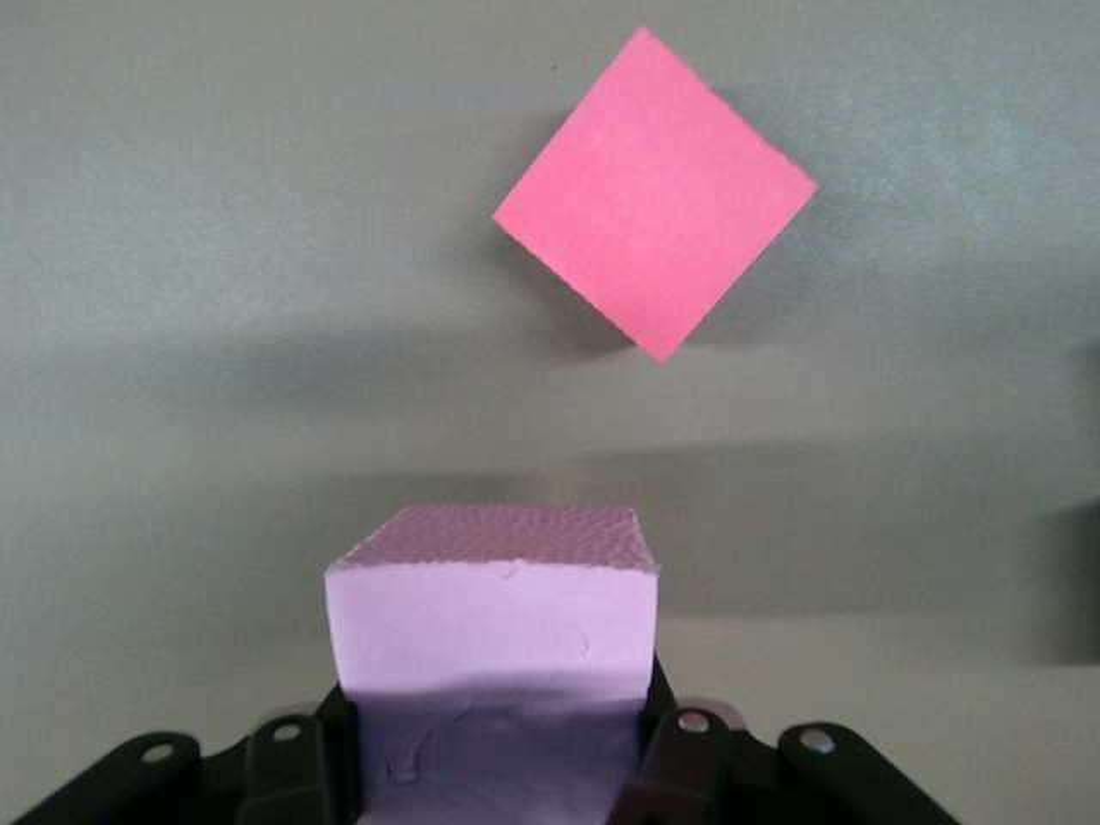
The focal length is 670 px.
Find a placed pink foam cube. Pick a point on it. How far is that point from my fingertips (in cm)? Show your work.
Where the fingertips would meet: at (510, 657), depth ~ 16.4 cm
Placed pink foam cube: at (650, 201), depth ~ 16.7 cm
Ahead = object depth - fingertip depth = 16.7 - 16.4 = 0.3 cm
Right of the fingertips ~ 3.5 cm
Down from the fingertips ~ -11.3 cm
Straight-line distance = sqrt(ahead**2 + right**2 + down**2) = sqrt(0.3**2 + 3.5**2 + (-11.3)**2) = 11.8 cm
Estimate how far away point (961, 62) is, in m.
0.206
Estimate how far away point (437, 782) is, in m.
0.123
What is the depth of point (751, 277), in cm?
22.6
